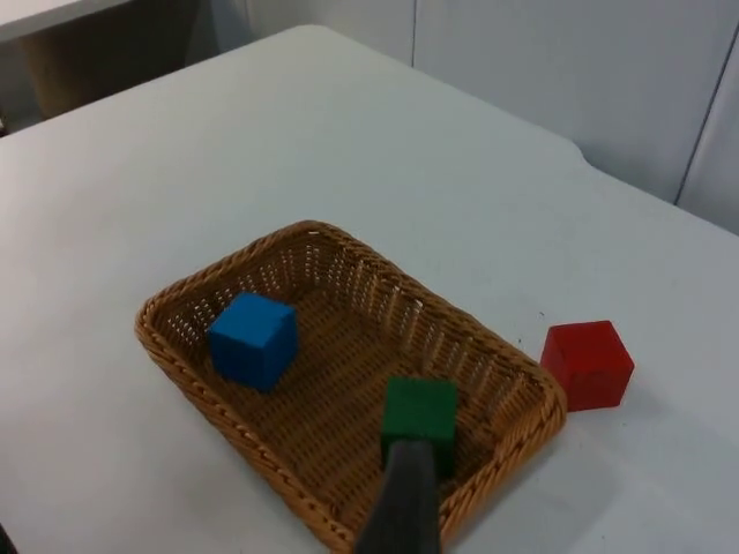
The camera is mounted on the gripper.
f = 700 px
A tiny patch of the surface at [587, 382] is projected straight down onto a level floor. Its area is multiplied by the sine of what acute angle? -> ~1 deg
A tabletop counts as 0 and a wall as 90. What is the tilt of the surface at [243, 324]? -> ~0 deg
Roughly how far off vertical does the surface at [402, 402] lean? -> ~88 deg
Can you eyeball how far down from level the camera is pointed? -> ~42 deg
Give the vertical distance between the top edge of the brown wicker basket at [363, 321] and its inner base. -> ~0.055 m
